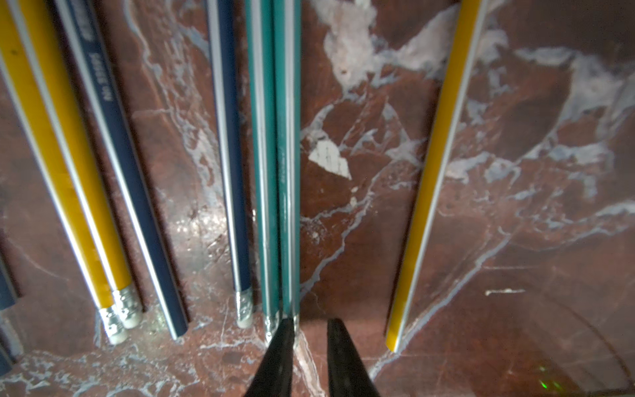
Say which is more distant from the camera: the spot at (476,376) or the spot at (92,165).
spot at (476,376)
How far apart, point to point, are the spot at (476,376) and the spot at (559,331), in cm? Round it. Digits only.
5
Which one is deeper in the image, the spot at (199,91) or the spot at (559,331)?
spot at (559,331)
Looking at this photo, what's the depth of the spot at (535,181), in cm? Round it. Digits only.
8
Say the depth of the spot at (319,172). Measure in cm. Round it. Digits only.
8
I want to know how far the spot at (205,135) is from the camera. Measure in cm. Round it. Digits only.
7
